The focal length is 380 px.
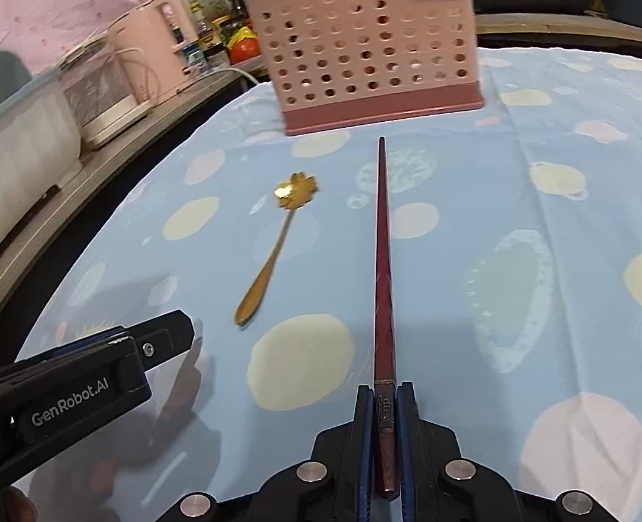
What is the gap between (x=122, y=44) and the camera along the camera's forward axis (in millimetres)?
631

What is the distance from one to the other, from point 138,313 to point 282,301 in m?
0.10

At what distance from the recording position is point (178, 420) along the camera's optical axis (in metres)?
0.15

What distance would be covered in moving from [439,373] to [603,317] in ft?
0.22

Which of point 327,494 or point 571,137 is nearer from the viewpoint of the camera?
point 327,494

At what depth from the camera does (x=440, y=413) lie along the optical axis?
111 millimetres

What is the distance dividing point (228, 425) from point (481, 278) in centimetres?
12.0

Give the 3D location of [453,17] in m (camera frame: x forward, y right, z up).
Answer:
(0.243, 0.094, 0.200)

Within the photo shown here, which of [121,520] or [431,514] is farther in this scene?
[121,520]

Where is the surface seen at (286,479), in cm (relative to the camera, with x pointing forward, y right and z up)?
(6.9, -0.9, -4.5)

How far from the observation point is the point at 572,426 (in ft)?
0.29

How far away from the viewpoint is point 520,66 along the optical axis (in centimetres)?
35.9

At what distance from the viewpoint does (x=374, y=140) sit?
276 mm

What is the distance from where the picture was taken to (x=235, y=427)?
0.14 metres

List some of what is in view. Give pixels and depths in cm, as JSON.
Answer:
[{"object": "pink holder", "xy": [367, 57], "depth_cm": 28.2}, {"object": "dark red chopstick", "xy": [383, 261], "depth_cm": 16.7}]

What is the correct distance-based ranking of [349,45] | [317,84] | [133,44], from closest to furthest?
[349,45] < [317,84] < [133,44]

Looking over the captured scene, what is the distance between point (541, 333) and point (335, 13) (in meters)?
0.28

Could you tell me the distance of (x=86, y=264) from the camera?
313 millimetres
